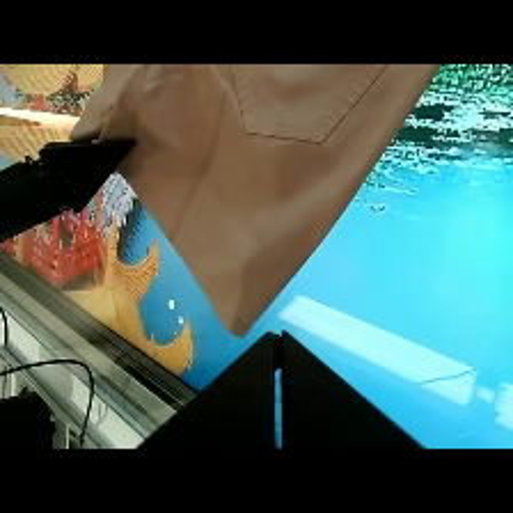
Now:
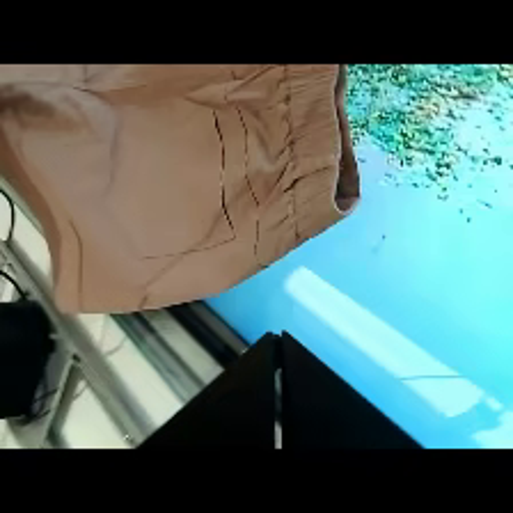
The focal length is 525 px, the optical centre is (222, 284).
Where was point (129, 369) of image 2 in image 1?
[114, 433]
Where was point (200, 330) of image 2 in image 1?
[156, 388]
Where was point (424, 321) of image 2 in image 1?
hidden
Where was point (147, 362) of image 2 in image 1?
[125, 424]
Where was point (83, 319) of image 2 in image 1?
[72, 398]
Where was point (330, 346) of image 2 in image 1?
hidden
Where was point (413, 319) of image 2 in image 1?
hidden
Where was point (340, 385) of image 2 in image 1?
on the gripper
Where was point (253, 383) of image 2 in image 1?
on the gripper
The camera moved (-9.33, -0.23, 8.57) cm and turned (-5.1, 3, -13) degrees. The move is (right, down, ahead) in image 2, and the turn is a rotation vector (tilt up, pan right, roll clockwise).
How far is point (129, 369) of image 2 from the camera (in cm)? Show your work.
In image 1: (114, 433)
Lens distortion: small
Without the rotation = (114, 433) rotated by (5.1, -3, 13) degrees = (62, 355)
Parallax in x = 62 - 129 = -67 px
Pixels from centre = 62 - 222 = -160 px
Depth = (focal length * move right - pixels from centre * move ahead) / parallax = (525 * (-9.33) - (-160) * 8.57) / (-67) = (-4898.25 - (-1371.2)) / (-67) = -3527.05 / (-67) = 52.6 cm
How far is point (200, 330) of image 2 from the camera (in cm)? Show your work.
In image 1: (156, 388)
Lens distortion: small
Without the rotation = (156, 388) rotated by (5.1, -3, 13) degrees = (113, 321)
Parallax in x = 113 - 200 = -87 px
Pixels from centre = 113 - 222 = -109 px
Depth = (focal length * move right - pixels from centre * move ahead) / parallax = (525 * (-9.33) - (-109) * 8.57) / (-87) = (-4898.25 - (-934.13)) / (-87) = -3964.12 / (-87) = 45.6 cm
